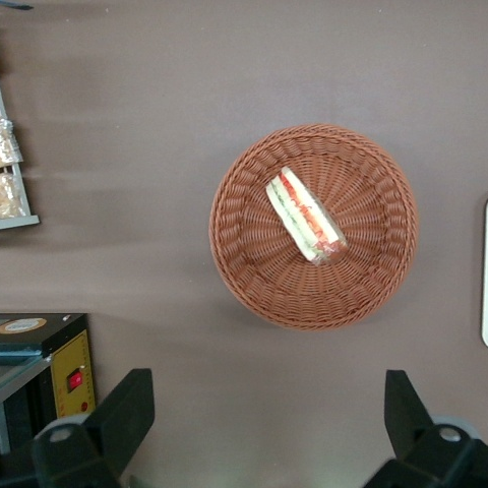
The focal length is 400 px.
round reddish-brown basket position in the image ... x=248, y=264
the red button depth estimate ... 578 mm
